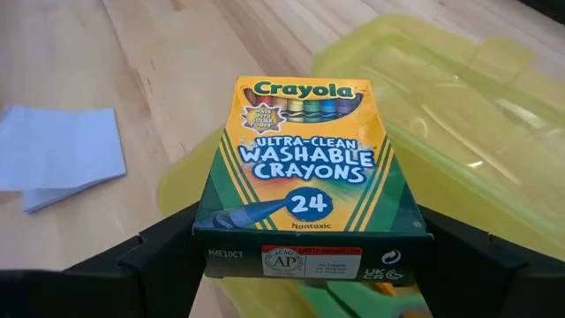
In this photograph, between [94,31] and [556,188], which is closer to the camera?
[556,188]

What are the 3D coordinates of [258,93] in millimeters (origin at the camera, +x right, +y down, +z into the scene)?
(-9, -28, 118)

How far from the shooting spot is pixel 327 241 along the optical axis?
0.076m

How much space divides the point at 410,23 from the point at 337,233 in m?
0.293

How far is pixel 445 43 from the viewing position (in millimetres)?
277

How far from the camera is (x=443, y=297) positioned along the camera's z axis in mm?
80

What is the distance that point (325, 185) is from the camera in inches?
3.41

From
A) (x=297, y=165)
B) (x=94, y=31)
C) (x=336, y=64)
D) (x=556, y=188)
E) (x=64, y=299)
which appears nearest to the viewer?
(x=64, y=299)

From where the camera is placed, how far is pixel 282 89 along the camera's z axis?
120 mm

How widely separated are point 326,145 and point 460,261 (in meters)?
0.050

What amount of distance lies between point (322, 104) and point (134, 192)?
17.6 centimetres

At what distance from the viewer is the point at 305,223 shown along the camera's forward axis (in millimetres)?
78

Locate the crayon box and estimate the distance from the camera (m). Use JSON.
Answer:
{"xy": [304, 168], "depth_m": 0.091}

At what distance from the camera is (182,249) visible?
7.7 cm

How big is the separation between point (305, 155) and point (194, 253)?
46mm

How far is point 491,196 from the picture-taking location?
17.4 centimetres

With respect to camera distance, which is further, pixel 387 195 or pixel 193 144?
pixel 193 144

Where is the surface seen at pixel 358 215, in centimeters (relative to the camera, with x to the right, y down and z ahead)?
(2.2, 1.5, 7.9)
